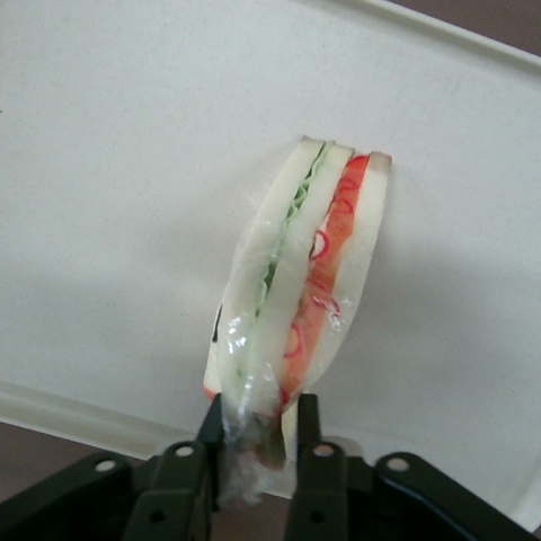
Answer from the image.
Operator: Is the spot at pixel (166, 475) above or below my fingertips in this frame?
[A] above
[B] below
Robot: B
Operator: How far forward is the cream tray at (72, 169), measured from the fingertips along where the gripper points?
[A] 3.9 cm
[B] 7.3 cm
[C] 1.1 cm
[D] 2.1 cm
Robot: B
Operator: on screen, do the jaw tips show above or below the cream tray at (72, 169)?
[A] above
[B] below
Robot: B
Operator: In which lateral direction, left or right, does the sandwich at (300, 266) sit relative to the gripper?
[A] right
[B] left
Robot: A
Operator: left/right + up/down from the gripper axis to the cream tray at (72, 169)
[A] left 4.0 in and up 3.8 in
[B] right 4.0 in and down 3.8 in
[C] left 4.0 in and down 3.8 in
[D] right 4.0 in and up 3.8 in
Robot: A
